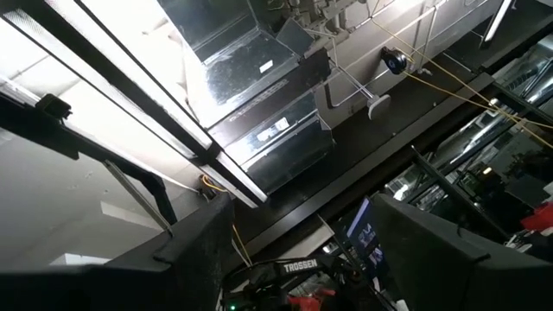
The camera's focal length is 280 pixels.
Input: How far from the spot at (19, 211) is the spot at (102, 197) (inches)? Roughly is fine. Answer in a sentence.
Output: Taking depth into account, the spot at (102, 197) and the spot at (19, 211) are 21 in apart.
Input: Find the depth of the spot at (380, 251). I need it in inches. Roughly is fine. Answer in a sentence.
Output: The spot at (380, 251) has a depth from the camera of 56 in.
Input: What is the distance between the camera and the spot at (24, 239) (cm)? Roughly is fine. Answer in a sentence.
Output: The camera is separated from the spot at (24, 239) by 225 cm.
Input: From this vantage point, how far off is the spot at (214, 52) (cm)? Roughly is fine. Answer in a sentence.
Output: The spot at (214, 52) appears at a camera distance of 155 cm.
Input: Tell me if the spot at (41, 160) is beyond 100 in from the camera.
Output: no
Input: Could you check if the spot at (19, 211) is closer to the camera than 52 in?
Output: no
